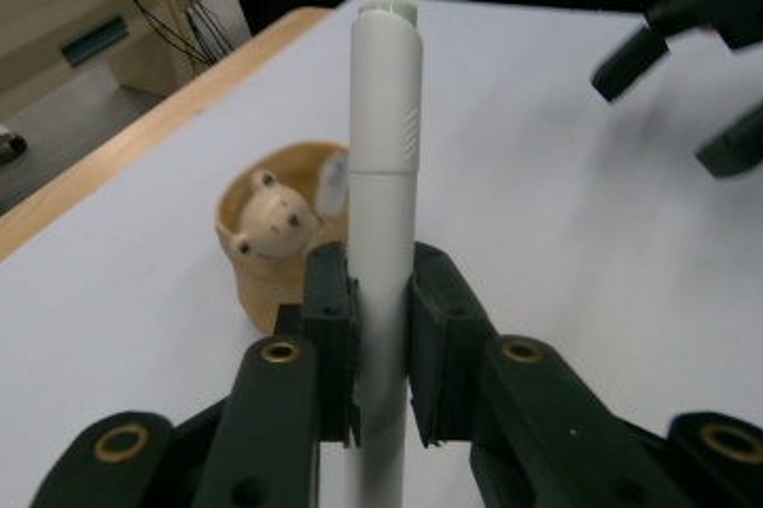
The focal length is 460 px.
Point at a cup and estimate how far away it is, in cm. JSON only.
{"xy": [285, 248], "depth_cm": 17.7}
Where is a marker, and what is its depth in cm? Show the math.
Pixel: (380, 244)
Edges: (346, 253), (412, 254)
Span in the image = √((412 - 346)² + (254 - 253)²) = 66 px
Real span ≈ 1.3 cm
Distance = focal length × real span / span in the image = 460 × 1.3 / 66 = 9.1 cm
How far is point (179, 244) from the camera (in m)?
0.32
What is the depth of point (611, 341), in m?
0.22
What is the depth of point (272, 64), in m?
0.48
